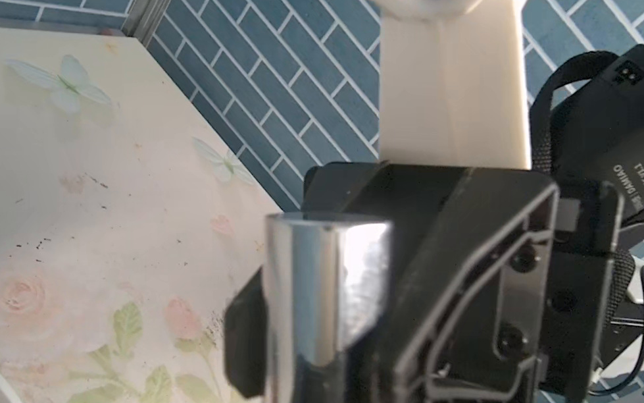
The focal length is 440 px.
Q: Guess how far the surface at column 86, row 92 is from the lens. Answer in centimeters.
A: 59.5 centimeters
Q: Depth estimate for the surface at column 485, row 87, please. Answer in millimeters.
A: 119 millimeters
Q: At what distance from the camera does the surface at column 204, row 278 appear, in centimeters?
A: 52.8 centimeters
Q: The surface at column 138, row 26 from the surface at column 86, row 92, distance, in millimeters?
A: 231 millimeters
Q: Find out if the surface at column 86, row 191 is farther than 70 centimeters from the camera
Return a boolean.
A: False
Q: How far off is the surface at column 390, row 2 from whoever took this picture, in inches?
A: 4.6 inches
